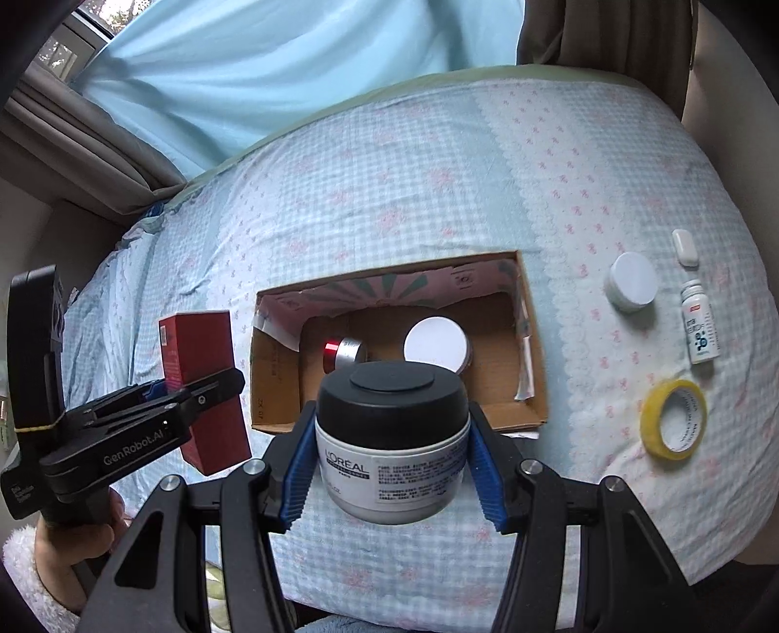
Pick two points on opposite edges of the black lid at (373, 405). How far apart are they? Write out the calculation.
Actual size ≈ 4.7 cm
Edge pixels: (317, 405), (467, 405)
Apparent size = 467 - 317 = 150 px
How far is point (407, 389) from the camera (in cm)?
8.7
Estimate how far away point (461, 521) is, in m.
0.296
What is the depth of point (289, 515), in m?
0.063
